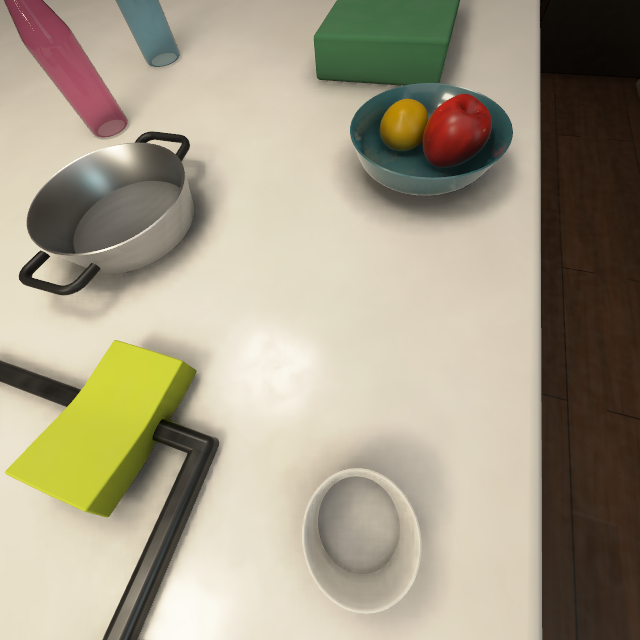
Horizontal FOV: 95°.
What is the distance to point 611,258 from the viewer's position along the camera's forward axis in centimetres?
134.9

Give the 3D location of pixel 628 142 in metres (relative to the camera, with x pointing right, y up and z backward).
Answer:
(1.763, 1.014, -1.672)

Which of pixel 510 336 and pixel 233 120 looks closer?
pixel 510 336

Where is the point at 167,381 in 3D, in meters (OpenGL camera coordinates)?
(-0.129, -0.052, -0.248)

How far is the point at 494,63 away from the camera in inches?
18.65

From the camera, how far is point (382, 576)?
0.187 meters

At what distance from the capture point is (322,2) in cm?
63.6

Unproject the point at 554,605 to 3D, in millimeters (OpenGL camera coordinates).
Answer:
(687, -836, -857)

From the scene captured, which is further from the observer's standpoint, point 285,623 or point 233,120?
point 233,120

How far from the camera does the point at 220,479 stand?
23.8cm

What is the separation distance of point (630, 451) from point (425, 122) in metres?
1.342

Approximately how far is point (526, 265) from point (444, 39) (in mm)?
349

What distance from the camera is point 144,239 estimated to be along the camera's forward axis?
0.307 metres

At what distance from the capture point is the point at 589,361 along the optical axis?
1154mm

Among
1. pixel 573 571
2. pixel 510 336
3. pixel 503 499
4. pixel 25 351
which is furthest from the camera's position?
pixel 573 571

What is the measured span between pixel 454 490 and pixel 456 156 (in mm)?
341

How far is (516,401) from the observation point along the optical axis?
9.65 inches

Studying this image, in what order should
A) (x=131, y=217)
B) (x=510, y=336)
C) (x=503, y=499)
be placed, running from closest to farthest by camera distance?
(x=503, y=499)
(x=510, y=336)
(x=131, y=217)

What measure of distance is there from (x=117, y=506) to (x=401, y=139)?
47.4 centimetres

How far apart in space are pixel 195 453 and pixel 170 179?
35.3 centimetres

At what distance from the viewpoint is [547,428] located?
1.063 m

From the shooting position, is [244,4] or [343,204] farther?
[244,4]

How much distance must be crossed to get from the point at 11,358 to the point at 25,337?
0.024m
